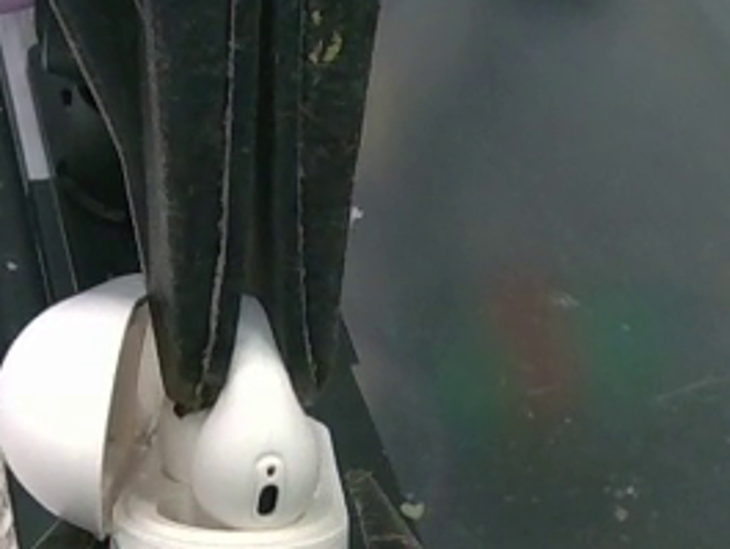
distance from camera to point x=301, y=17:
3.6 inches
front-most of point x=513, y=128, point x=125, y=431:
Point x=125, y=431
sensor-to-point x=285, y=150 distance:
3.8 inches
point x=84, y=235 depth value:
19.0 inches
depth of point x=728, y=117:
27.5 inches
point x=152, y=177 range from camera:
4.1 inches
